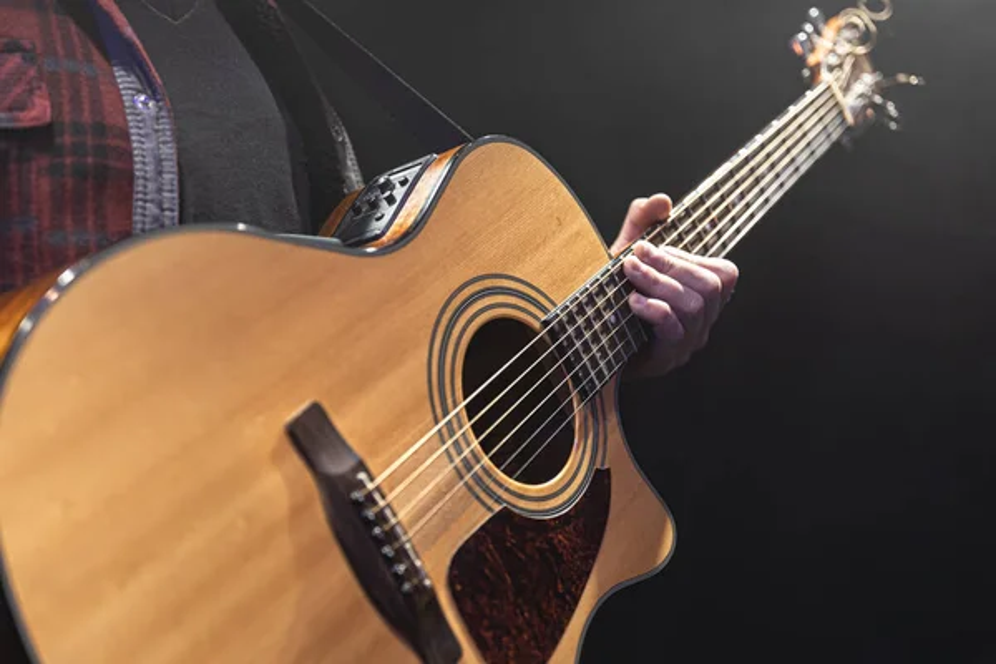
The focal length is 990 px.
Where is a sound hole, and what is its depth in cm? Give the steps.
Position in the image: (518, 402)
Opposite edges: (493, 321), (543, 482)
Apparent span = sqrt((543 - 493)^2 + (482 - 321)^2) = 169 px
Real span ≈ 9.4 cm
Depth = focal length * real span / apparent span = 990 * 9.4 / 169 = 55.1 cm
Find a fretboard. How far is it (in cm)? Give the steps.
Position in the image: (694, 231)
Opposite edges: (561, 361), (834, 98)
Apparent span = sqrt((834 - 561)^2 + (361 - 98)^2) = 379 px
Real span ≈ 26.2 cm
Depth = focal length * real span / apparent span = 990 * 26.2 / 379 = 68.4 cm
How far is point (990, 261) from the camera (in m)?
0.922
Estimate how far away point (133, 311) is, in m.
0.406
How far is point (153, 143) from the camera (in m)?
0.510
